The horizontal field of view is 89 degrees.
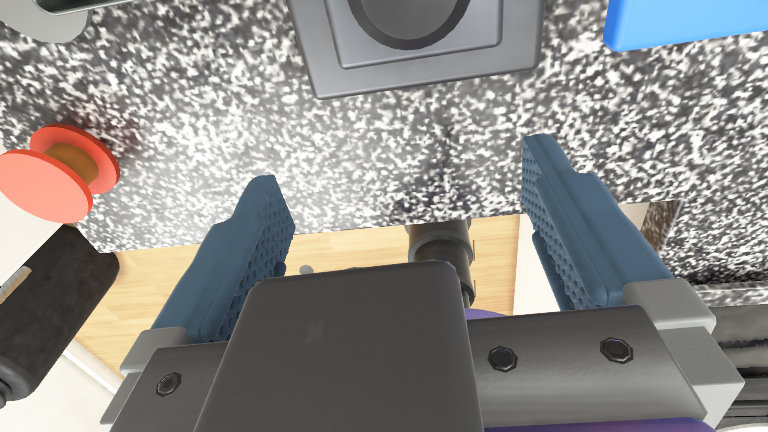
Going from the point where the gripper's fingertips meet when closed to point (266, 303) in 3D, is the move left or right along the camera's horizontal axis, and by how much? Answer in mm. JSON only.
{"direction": "left", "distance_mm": 22}

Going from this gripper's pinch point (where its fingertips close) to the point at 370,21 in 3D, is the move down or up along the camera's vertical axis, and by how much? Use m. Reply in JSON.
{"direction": "up", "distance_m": 0.093}

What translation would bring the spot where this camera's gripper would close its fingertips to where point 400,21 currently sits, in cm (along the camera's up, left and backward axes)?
(9.2, -0.3, -5.4)

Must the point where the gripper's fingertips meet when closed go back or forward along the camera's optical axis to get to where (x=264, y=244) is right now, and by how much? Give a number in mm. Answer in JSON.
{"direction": "back", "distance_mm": 20}

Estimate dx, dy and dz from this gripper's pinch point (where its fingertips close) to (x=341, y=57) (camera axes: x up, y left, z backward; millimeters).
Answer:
(103, 37, -129)

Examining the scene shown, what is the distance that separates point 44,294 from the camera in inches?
64.50

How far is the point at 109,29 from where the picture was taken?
0.359 m

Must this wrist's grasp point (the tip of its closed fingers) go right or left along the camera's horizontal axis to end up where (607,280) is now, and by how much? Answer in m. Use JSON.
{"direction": "right", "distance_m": 0.043}

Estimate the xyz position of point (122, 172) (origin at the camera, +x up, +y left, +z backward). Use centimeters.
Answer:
(5.1, 30.8, -46.4)

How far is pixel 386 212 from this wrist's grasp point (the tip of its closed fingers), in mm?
327

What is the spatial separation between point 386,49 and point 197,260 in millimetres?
217

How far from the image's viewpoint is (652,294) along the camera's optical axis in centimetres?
7.9

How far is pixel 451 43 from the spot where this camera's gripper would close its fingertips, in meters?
0.167

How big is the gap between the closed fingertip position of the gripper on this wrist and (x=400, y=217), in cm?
33.2

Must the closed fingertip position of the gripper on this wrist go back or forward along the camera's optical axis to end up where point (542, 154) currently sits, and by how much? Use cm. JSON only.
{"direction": "back", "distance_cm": 2.7}

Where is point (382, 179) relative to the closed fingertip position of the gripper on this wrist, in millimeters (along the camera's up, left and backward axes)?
(30, 8, -295)

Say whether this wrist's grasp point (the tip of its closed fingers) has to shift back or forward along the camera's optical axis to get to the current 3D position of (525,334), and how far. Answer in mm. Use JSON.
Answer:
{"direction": "back", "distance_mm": 89}

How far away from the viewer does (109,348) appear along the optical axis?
2.600m

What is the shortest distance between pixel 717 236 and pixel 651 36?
454mm

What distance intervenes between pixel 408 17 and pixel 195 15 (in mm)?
237
